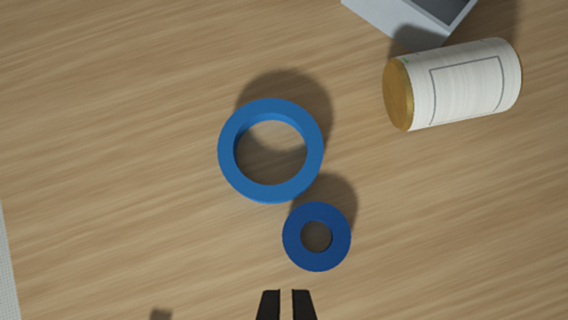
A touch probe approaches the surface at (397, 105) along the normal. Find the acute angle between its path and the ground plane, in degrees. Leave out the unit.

0

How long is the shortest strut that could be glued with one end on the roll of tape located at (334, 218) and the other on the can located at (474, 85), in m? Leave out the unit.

0.102

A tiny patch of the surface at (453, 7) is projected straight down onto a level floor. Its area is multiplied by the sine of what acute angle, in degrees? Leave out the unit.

90

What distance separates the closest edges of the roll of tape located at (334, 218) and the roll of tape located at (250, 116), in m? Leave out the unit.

0.010

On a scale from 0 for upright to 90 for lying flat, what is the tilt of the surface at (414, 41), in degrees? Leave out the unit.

0

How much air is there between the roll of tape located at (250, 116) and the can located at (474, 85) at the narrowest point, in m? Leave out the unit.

0.077

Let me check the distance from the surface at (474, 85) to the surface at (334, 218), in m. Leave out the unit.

0.177

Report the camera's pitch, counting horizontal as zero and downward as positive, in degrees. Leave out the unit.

77

